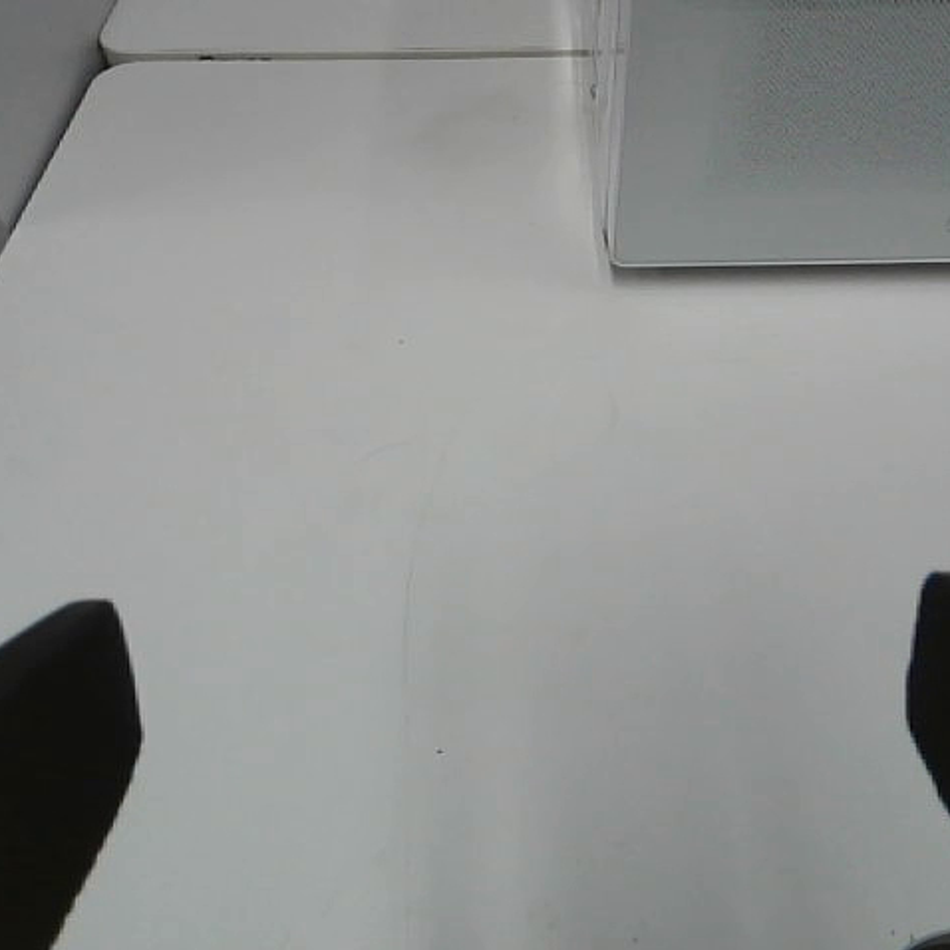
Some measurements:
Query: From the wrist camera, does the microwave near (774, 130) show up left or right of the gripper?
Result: right
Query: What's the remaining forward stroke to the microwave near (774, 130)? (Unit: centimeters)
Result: 38.5 cm
